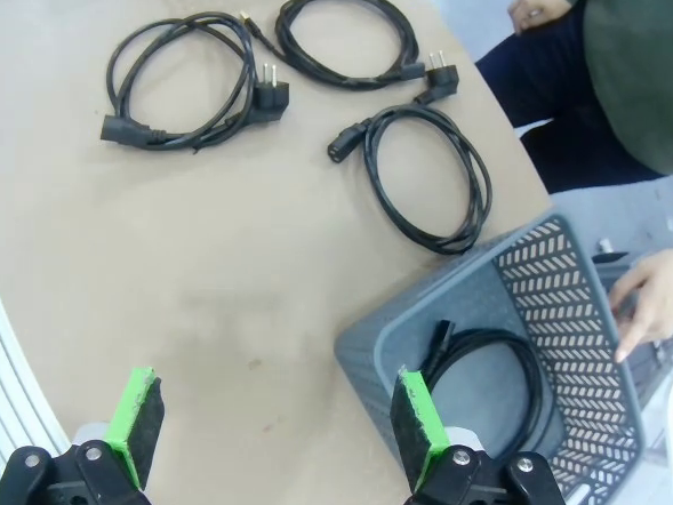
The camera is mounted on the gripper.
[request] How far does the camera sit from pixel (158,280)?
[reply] About 33.8 cm.
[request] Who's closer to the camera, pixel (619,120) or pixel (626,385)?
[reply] Pixel (626,385).
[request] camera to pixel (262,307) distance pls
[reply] About 36.0 cm.
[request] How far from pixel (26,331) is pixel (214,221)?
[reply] About 20.4 cm.
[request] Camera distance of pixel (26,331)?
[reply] About 29.3 cm.
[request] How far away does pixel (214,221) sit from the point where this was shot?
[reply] About 36.0 cm.
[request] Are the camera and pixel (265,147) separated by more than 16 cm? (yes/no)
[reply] Yes.
